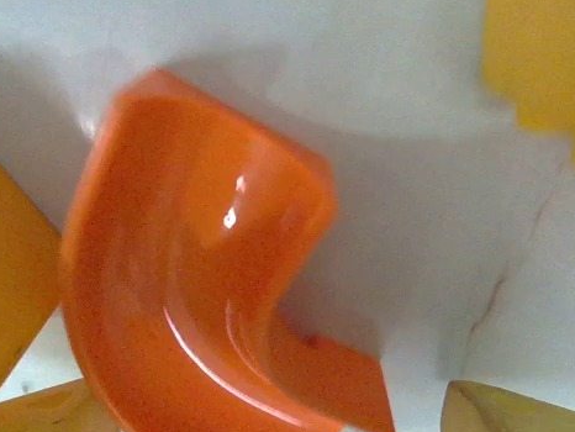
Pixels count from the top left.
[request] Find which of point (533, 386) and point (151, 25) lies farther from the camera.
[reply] point (533, 386)
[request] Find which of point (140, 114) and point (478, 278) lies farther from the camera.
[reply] point (478, 278)
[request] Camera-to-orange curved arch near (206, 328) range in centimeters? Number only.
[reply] 8.4
